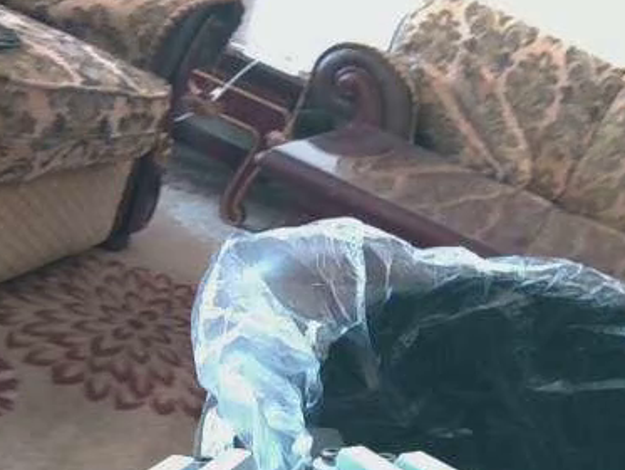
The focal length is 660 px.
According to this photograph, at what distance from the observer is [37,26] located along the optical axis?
1.172 m

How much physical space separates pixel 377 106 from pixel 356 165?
1069 mm

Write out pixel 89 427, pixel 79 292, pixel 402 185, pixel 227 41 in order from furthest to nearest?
pixel 227 41 → pixel 79 292 → pixel 89 427 → pixel 402 185

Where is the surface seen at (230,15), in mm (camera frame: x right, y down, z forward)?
(-180, -470, 1457)

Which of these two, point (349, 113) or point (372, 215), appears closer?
point (372, 215)

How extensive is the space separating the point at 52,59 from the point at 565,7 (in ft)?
6.904

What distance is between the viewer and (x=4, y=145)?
867 millimetres

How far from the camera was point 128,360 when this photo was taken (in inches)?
44.67

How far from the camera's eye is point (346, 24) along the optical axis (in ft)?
8.797

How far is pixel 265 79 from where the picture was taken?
6.428 ft

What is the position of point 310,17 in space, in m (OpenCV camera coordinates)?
(-0.013, -0.853, 2.700)

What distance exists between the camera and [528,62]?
2323 mm

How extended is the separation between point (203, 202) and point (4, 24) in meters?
1.223

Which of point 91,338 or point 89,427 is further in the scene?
point 91,338

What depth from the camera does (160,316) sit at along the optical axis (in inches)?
52.77

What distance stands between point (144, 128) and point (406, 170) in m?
0.512

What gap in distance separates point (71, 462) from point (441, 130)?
1.405 meters

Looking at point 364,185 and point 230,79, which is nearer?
point 364,185

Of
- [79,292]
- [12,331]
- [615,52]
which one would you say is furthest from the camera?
[615,52]

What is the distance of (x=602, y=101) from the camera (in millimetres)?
2328

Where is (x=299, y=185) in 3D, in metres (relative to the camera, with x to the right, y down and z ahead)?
(-0.015, -0.049, 0.684)

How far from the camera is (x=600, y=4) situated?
2.517 meters

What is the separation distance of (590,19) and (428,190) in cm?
199.0
